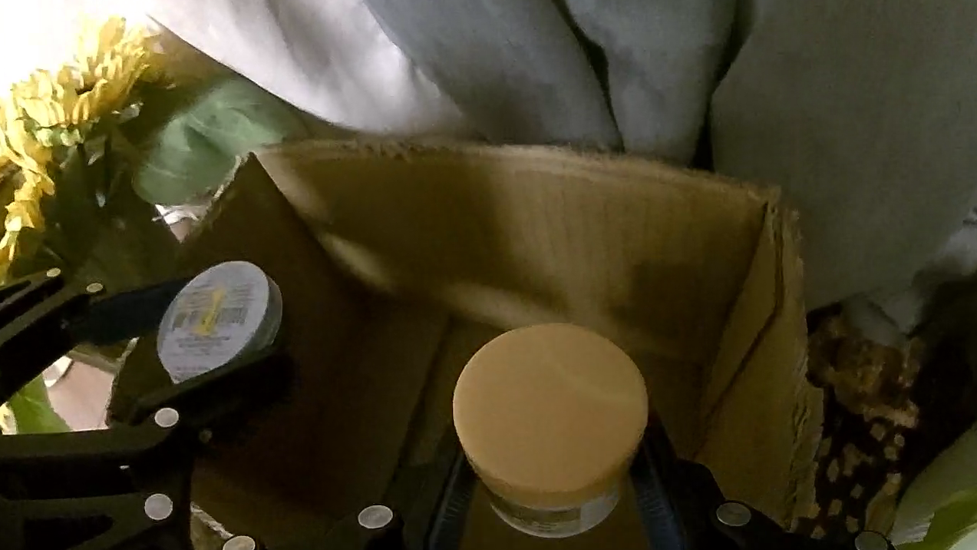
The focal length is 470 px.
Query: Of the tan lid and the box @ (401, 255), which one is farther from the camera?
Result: box
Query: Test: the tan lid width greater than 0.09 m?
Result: No
